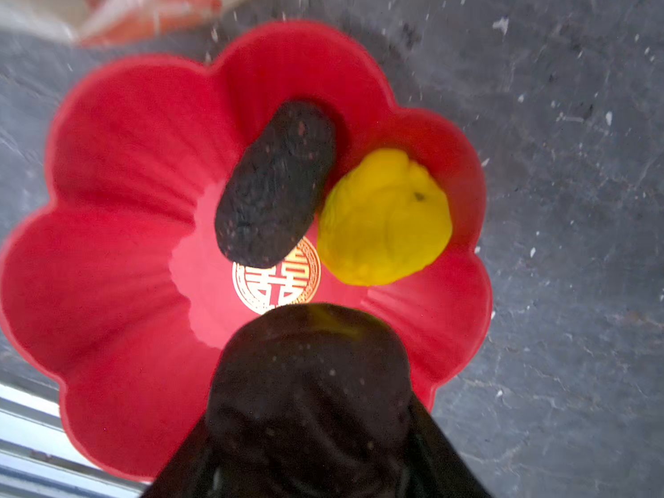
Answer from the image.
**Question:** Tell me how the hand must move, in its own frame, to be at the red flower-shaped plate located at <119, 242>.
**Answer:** 11.0 centimeters to the left; 0.7 centimeters up; 8.7 centimeters forward

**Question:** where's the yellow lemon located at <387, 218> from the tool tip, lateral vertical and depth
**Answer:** 3.2 centimeters to the right; 3.1 centimeters up; 6.2 centimeters forward

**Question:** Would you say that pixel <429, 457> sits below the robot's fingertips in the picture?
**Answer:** yes

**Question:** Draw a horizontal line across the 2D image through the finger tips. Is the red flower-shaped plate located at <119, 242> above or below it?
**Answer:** above

